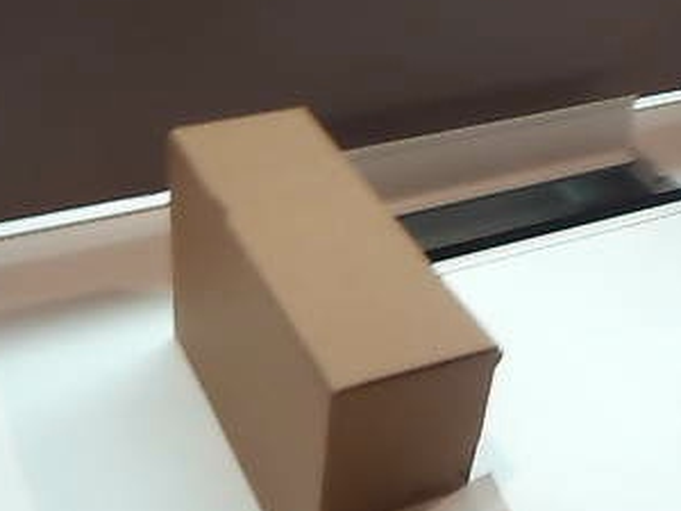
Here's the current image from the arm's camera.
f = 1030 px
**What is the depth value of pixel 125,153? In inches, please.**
31.0in.

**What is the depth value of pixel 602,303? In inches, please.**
32.3in.

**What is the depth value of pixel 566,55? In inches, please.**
37.8in.

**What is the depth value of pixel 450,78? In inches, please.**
35.7in.

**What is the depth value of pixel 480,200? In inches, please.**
36.2in.

